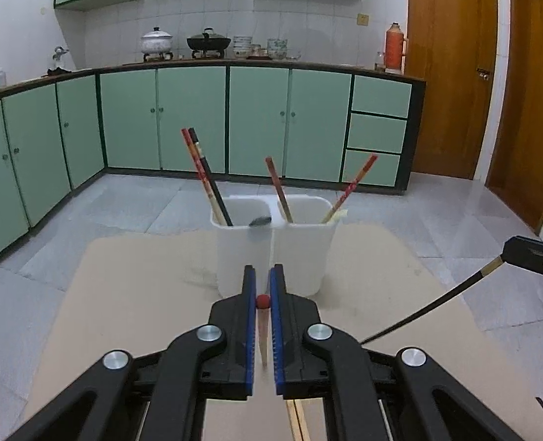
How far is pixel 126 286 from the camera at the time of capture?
1.278 ft

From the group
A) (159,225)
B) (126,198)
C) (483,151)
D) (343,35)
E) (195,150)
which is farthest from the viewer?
(483,151)

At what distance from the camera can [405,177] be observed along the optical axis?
183.2 centimetres

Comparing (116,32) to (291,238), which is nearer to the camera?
(291,238)

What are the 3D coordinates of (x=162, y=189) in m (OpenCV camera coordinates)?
(-0.687, -0.187, 1.808)

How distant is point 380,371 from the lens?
0.225 ft

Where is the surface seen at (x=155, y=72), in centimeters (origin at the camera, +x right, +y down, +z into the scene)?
(-72.3, -91.0, 161.4)

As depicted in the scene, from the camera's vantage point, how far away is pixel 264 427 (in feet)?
0.792

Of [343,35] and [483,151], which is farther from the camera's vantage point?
[483,151]

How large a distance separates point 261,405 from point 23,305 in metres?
1.145

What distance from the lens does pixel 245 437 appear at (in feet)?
0.758

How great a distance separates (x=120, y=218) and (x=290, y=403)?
148.6cm

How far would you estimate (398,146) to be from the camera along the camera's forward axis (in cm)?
172.9

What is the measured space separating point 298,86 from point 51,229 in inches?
63.18

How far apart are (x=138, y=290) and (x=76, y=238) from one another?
1.187 meters

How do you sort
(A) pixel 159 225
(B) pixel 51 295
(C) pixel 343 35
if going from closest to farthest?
(B) pixel 51 295 → (A) pixel 159 225 → (C) pixel 343 35

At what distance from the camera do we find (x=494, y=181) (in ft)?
7.085

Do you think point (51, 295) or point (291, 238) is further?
point (51, 295)

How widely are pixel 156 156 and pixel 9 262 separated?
1193mm

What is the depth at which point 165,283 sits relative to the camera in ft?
1.340

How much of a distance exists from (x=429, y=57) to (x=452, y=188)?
105.2 centimetres

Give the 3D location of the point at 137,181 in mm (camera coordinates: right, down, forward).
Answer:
(-905, -255, 1897)

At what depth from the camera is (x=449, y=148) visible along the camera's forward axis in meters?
2.218
